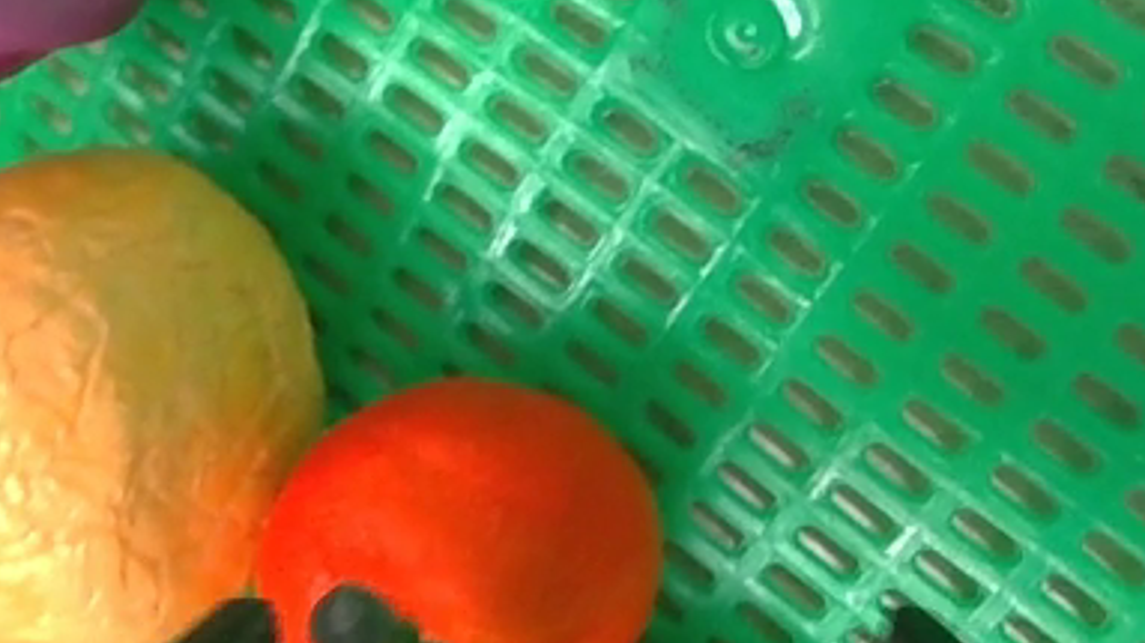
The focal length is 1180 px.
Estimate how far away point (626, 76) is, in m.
0.134
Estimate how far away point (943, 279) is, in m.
0.126
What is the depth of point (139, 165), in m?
0.130
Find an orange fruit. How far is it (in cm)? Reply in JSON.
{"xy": [476, 500], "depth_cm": 11.4}
